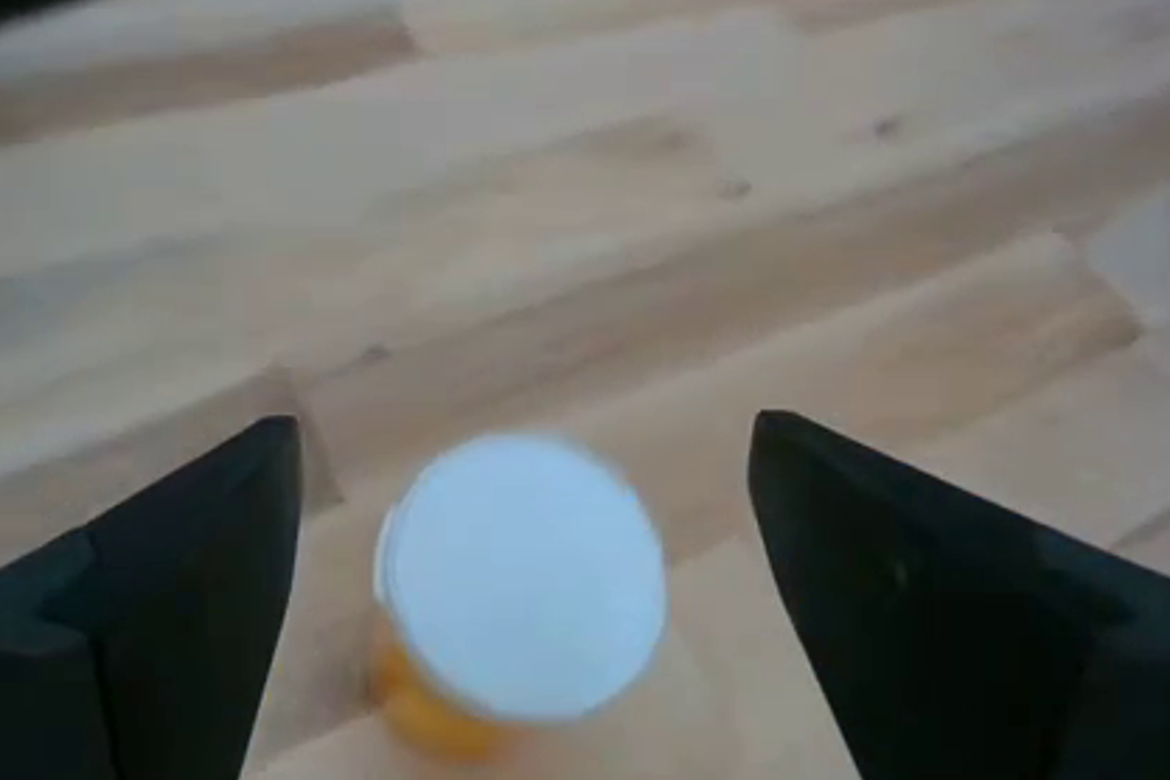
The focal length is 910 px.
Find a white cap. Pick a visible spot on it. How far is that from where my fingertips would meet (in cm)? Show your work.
Where the fingertips would meet: at (537, 457), depth: about 11.0 cm
White cap: at (517, 573), depth: about 14.3 cm
Ahead = object depth - fingertip depth = 14.3 - 11.0 = 3.3 cm
Right of the fingertips: about 0.0 cm
Down from the fingertips: about 2.4 cm
Total distance = sqrt(ahead^2 + right^2 + down^2) = sqrt(3.3^2 + 0.0^2 + 2.4^2) = 4.1 cm
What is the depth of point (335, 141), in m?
0.273
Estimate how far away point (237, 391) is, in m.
0.223
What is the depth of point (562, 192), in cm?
28.0
